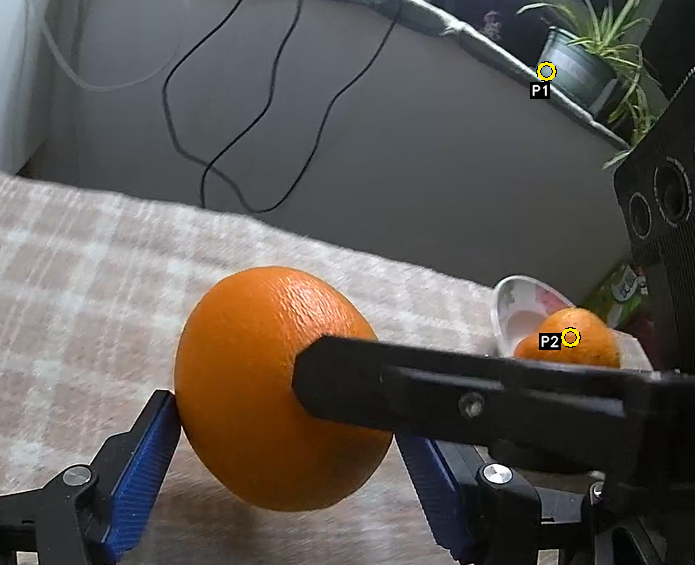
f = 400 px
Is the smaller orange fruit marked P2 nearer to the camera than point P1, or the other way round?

smaller orange fruit marked P2

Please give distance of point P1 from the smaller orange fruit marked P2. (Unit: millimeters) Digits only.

579

